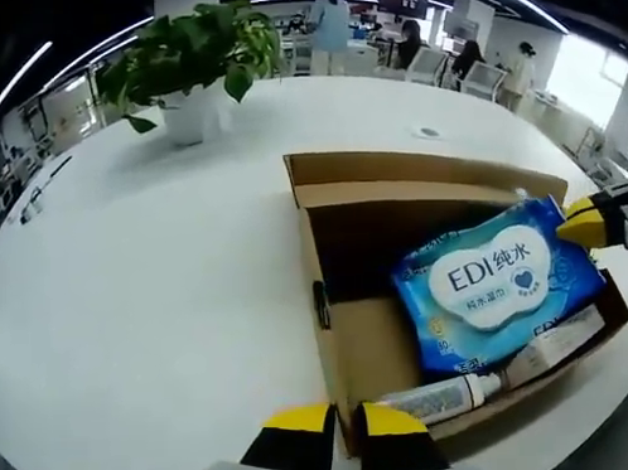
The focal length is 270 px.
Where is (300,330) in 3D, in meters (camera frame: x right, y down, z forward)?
(-0.012, 0.079, 0.212)

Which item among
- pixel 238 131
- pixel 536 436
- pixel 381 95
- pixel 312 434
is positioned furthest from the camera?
pixel 381 95

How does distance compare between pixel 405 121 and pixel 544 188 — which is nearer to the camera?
pixel 544 188

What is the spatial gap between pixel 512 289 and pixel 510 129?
0.814 m

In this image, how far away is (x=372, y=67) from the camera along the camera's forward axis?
8.029 feet

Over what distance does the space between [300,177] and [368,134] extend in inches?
9.35

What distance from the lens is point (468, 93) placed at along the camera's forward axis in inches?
88.48

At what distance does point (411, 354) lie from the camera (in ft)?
0.612

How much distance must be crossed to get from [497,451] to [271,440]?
200 millimetres

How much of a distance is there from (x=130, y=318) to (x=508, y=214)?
375 mm

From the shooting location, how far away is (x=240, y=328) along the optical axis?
0.703 feet

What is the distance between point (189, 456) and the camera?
13.4cm

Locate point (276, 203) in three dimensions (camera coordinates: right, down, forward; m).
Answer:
(-0.047, -0.040, 0.330)

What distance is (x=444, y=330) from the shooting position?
0.166m

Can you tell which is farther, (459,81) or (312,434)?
(459,81)

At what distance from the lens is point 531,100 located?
236.8 cm

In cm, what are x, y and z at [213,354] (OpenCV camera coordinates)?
(-8.8, 9.6, 19.7)

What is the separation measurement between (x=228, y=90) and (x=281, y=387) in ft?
1.353

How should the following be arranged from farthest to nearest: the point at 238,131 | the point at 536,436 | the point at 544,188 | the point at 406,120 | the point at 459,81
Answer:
the point at 459,81
the point at 406,120
the point at 238,131
the point at 544,188
the point at 536,436

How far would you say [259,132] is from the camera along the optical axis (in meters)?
0.494

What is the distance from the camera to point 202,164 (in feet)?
1.376

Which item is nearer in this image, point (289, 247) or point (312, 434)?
point (312, 434)

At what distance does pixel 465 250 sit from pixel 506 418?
0.503 feet
